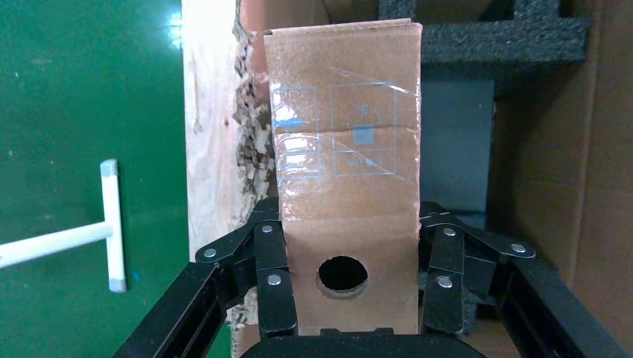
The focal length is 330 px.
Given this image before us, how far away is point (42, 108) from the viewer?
501 millimetres

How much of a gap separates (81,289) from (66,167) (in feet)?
0.689

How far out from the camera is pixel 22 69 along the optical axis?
19.52 inches

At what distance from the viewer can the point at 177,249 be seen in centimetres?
49.9

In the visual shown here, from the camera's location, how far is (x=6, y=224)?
1.816ft

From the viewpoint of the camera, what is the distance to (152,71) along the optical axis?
0.456 m

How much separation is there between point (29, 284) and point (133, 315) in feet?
0.696

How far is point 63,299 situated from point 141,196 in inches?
10.40

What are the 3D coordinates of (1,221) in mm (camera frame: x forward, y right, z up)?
(554, -542, -67)

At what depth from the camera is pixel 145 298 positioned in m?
0.525

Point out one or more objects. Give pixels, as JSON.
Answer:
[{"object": "box", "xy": [345, 148]}]

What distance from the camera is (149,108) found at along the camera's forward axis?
466 millimetres

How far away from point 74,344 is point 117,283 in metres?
0.176

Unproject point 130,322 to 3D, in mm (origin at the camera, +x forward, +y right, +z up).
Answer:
(541, -314, -235)

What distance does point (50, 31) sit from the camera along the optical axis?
0.476m
